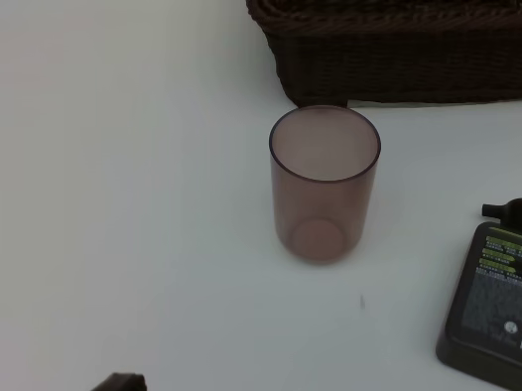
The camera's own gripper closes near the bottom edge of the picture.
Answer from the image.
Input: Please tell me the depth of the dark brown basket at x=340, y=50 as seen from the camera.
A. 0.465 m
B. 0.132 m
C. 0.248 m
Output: A. 0.465 m
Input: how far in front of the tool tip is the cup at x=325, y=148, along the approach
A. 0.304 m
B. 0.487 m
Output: A. 0.304 m
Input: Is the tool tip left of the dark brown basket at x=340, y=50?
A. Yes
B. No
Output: A. Yes
